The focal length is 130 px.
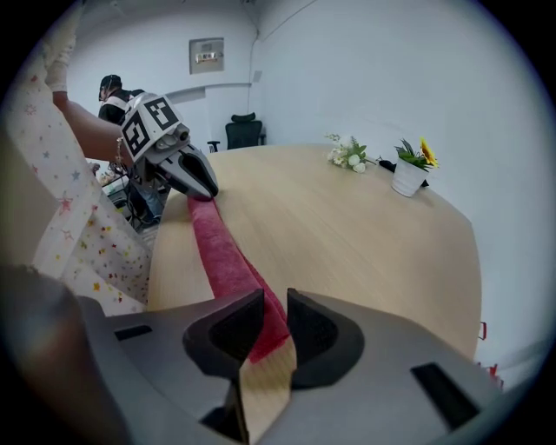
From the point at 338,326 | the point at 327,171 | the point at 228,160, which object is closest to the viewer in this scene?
the point at 338,326

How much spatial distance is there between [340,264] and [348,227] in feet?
0.257

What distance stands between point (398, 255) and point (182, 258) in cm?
31.2

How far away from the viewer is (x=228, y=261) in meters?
0.135

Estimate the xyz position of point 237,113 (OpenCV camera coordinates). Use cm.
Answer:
(-60.0, -170.9, 159.0)

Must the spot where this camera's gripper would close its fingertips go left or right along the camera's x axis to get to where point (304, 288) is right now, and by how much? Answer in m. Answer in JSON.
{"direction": "right", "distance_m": 0.036}

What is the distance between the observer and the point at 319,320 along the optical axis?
6.3cm

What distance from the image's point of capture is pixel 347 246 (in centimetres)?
17.1

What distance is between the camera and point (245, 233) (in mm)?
186

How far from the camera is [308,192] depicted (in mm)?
280

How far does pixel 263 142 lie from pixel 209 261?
5.411 feet

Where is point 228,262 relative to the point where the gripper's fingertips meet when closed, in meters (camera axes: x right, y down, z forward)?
(-0.045, -0.014, 0.028)

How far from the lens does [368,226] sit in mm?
204

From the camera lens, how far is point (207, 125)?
1545 mm

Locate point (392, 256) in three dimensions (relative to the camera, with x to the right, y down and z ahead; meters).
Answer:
(0.171, 0.046, 0.156)

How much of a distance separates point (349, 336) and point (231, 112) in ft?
7.928

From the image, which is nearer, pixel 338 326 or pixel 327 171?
pixel 338 326

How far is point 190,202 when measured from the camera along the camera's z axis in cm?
22.5

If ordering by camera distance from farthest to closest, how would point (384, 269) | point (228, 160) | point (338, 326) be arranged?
1. point (228, 160)
2. point (384, 269)
3. point (338, 326)

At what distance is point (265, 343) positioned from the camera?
9.7 cm

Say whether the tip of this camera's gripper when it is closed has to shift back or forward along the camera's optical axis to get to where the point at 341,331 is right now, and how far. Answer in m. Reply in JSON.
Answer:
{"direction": "back", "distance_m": 0.060}

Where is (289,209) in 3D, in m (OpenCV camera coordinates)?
(0.022, -0.029, 0.230)

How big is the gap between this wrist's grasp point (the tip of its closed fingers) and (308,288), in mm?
48

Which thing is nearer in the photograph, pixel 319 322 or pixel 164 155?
pixel 319 322

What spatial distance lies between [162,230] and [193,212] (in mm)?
64

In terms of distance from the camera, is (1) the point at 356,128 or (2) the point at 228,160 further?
(1) the point at 356,128

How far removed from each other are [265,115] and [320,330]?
2.188 metres
